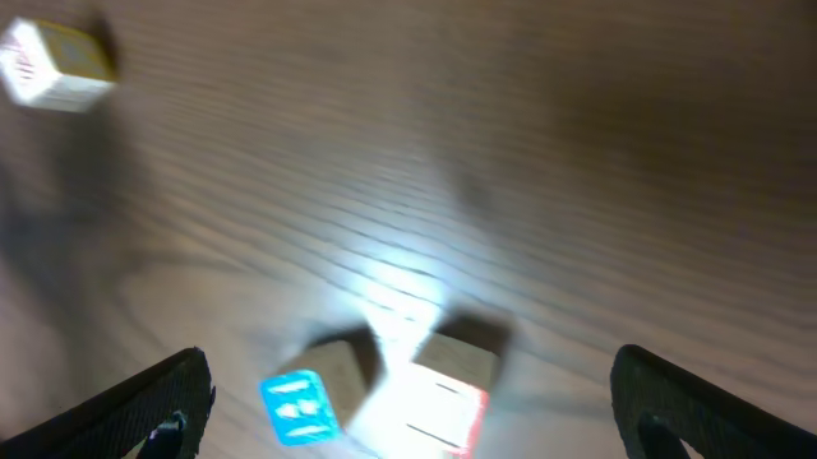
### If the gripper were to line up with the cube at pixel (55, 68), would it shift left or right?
Left.

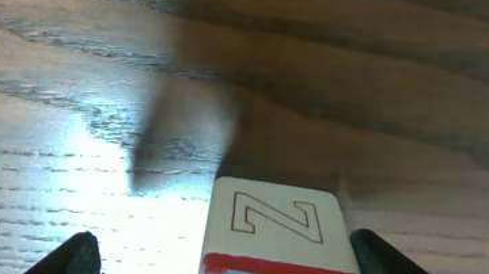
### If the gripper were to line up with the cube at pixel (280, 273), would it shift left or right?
Right.

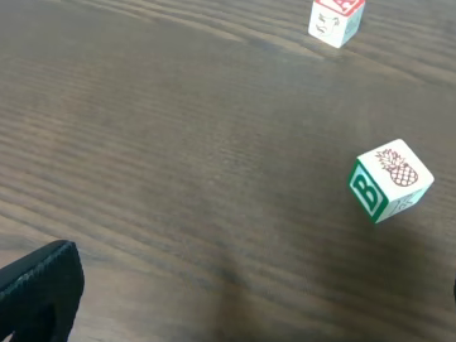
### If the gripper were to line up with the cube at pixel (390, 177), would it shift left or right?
Right.

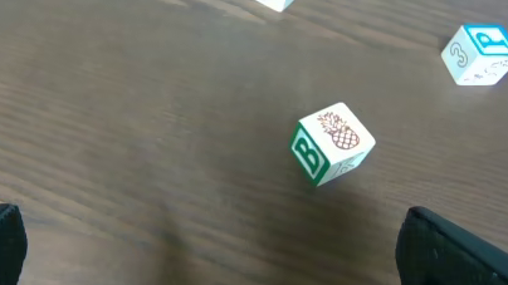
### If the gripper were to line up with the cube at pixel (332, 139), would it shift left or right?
Right.

